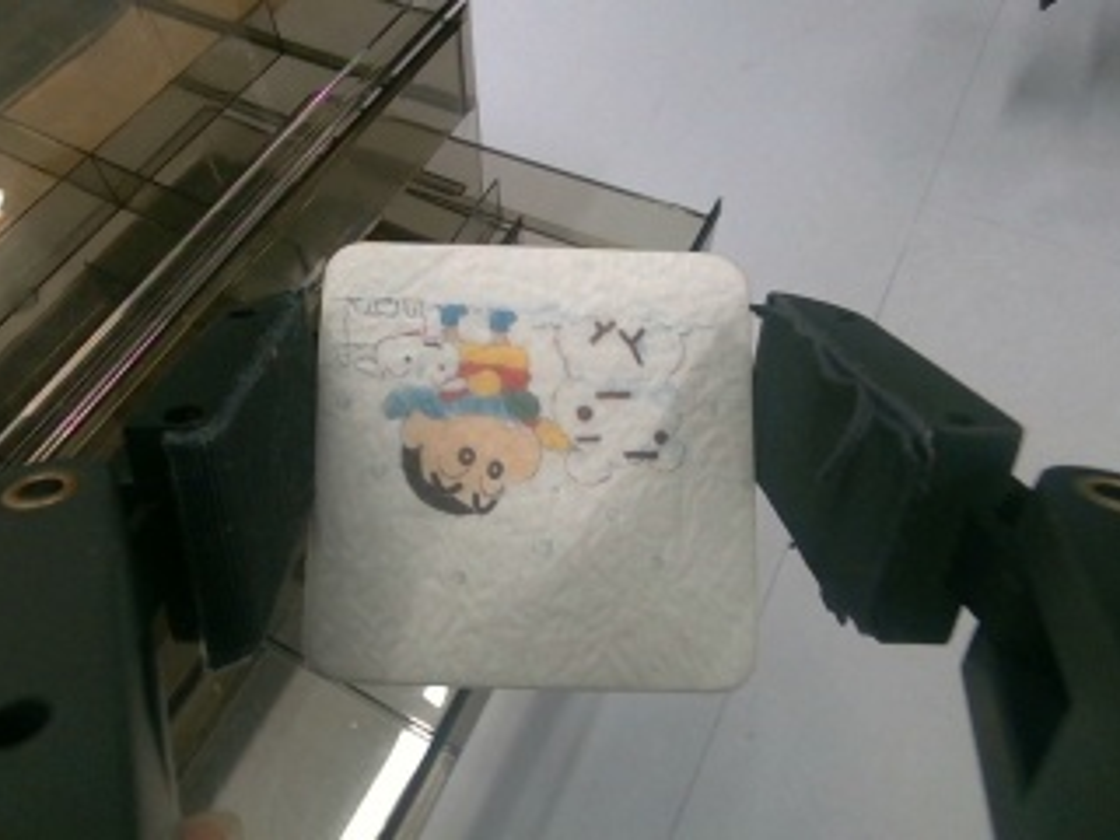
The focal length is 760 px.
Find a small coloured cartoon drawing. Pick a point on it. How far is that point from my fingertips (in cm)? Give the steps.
Where the fingertips would meet: at (516, 387), depth: about 10.8 cm
Small coloured cartoon drawing: at (481, 435), depth: about 8.8 cm
Ahead = object depth - fingertip depth = 8.8 - 10.8 = -2.0 cm
Right of the fingertips: about -0.5 cm
Down from the fingertips: about 0.6 cm
Straight-line distance = sqrt(ahead^2 + right^2 + down^2) = sqrt((-2.0)^2 + (-0.5)^2 + 0.6^2) = 2.1 cm
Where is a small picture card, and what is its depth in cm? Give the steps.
Position in the image: (530, 540)
Edges: (319, 462), (753, 472)
Size in the image = sqrt((753 - 319)^2 + (472 - 462)^2) = 434 px
Actual size: about 5.1 cm
Depth = focal length * actual size / size in the image = 760 * 5.1 / 434 = 8.9 cm
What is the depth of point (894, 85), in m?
0.32
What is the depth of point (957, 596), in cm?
7.1
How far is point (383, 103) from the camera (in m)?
0.18
